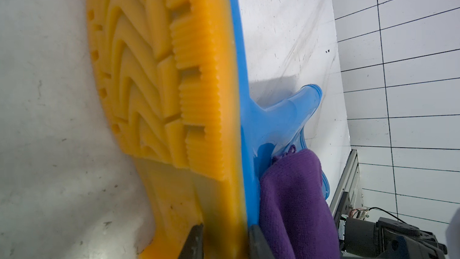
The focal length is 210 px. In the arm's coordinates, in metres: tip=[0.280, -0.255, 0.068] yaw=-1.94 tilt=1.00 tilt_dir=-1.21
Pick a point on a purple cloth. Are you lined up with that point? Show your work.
Purple cloth: at (294, 211)
Going straight down, the gripper lands at: (166, 213)
Error right in the image ≈ 0.060 m
Error up in the image ≈ -0.003 m
Image right, in the arm's axes = (cos(yaw), sin(yaw)) = (cos(-1.94), sin(-1.94)) = (-0.361, -0.933)
Image up, in the arm's axes = (-sin(yaw), cos(yaw)) = (0.933, -0.361)
Move = error right × image right + error up × image up = 0.060 × (-0.361, -0.933) + (-0.003) × (0.933, -0.361) = (-0.024, -0.055) m
Goal = tip + move = (0.280, -0.255) + (-0.024, -0.055) = (0.256, -0.310) m
Length of the move = √((-0.024)² + (-0.055)²) = 0.060 m
Lined up (within 0.02 m)? 0.060 ≥ 0.02, so no
